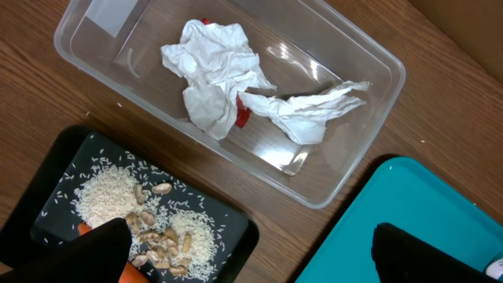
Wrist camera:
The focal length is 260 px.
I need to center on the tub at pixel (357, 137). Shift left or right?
Right.
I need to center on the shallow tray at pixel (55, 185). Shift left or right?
Left.
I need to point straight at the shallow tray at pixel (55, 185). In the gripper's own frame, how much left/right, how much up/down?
Left: 256 millimeters, down: 121 millimeters.
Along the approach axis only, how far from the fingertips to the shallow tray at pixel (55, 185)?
198 millimeters.
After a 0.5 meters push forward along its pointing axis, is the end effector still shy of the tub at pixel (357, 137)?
No.
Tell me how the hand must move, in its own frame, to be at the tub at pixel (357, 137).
Right: 120 millimeters, down: 51 millimeters, forward: 194 millimeters.
